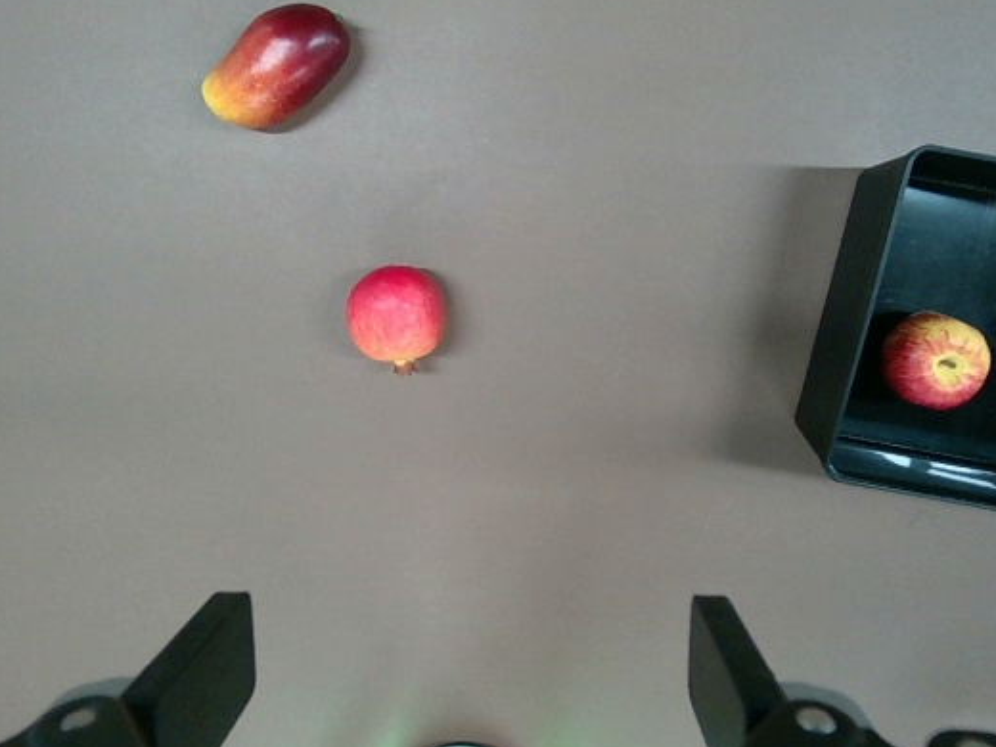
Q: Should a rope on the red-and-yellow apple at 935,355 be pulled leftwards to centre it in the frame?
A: yes
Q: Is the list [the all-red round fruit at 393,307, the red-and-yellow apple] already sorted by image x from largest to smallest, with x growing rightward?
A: no
